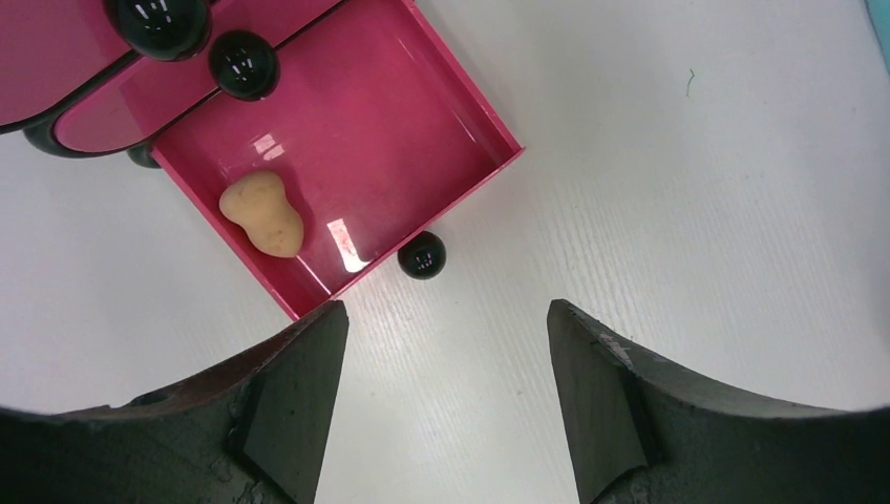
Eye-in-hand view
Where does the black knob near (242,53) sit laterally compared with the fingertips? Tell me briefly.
8.9 centimetres left or so.
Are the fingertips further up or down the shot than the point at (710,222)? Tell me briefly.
In the shot, the fingertips appear further down.
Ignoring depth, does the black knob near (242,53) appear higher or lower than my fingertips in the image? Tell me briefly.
The black knob near (242,53) is higher in the image.
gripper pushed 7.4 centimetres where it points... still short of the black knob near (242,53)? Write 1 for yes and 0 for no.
1
